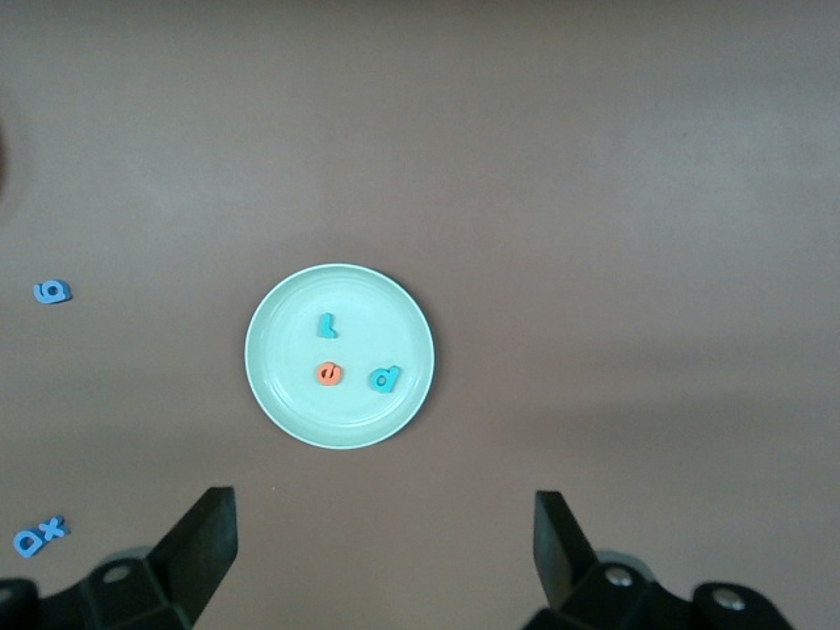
To grasp the green plate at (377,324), the jaws have to slide left.
From the hand camera's perspective, the green plate is offset from the gripper centerline by 0.7 centimetres up.
For the fingertips to be even with the green plate, the arm must advance 38.8 centimetres.
